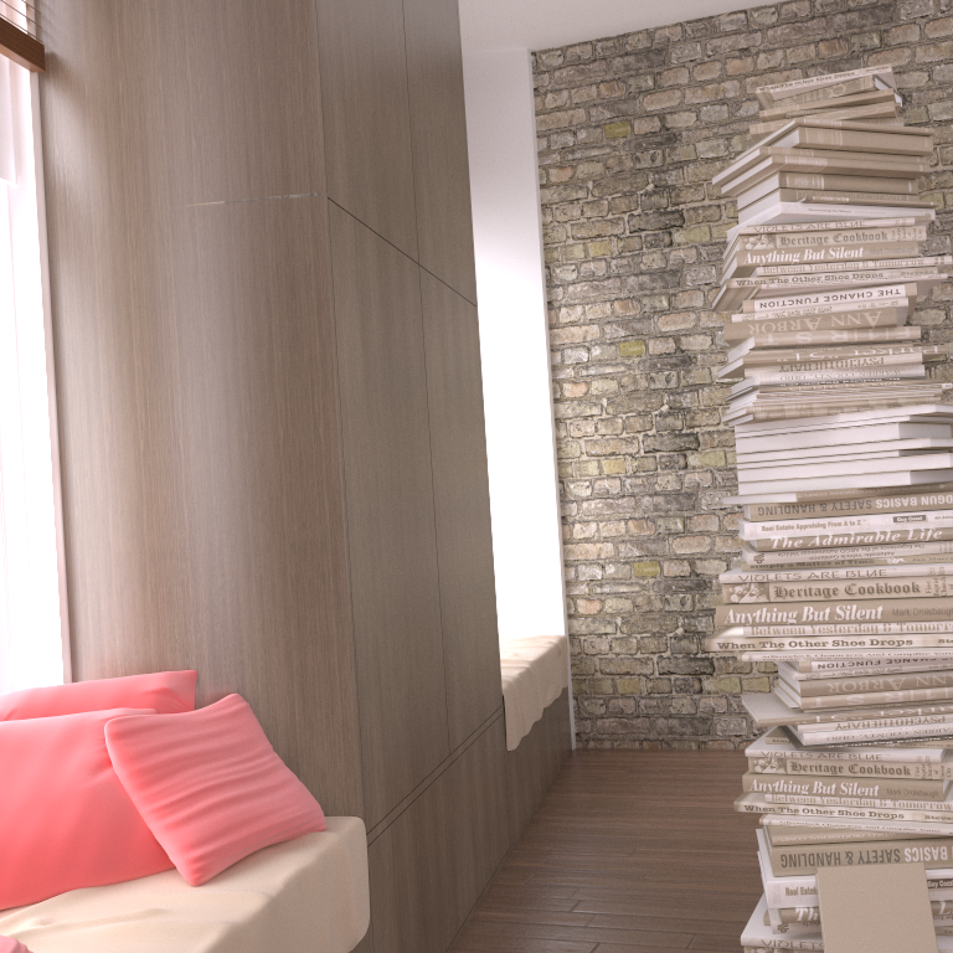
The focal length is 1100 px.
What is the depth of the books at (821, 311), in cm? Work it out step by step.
Opposite edges: (732, 314), (908, 314)
Physical span ~ 41.1 cm
Span in the image = 908 - 732 = 176 px
Distance = focal length * physical span / span in the image = 1100 * 41.1 / 176 = 256.9 cm
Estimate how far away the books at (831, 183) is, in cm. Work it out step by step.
Opposite edges: (741, 191), (918, 184)
Physical span ~ 41.9 cm
Span in the image = sqrt((918 - 741)**2 + (191 - 184)**2) = 177 px
Distance = focal length * physical span / span in the image = 1100 * 41.9 / 177 = 260.4 cm
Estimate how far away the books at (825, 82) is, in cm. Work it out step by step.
Opposite edges: (756, 97), (894, 76)
Physical span ~ 32.6 cm
Span in the image = sqrt((894 - 756)**2 + (97 - 76)**2) = 140 px
Distance = focal length * physical span / span in the image = 1100 * 32.6 / 140 = 256.1 cm
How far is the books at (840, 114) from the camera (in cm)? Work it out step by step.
Opposite edges: (749, 129), (898, 112)
Physical span ~ 35.3 cm
Span in the image = sqrt((898 - 749)**2 + (129 - 112)**2) = 150 px
Distance = focal length * physical span / span in the image = 1100 * 35.3 / 150 = 258.9 cm
